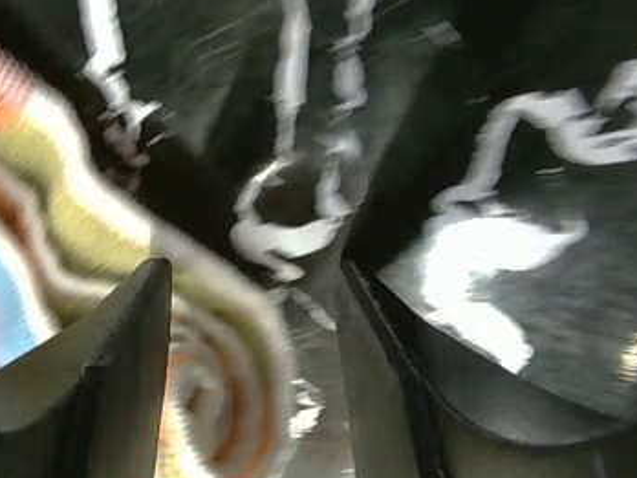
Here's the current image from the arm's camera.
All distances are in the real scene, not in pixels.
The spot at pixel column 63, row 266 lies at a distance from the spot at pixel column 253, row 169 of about 6 centimeters.
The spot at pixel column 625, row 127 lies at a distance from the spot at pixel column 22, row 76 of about 11 centimeters.
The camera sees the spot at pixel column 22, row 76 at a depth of 13 centimeters.
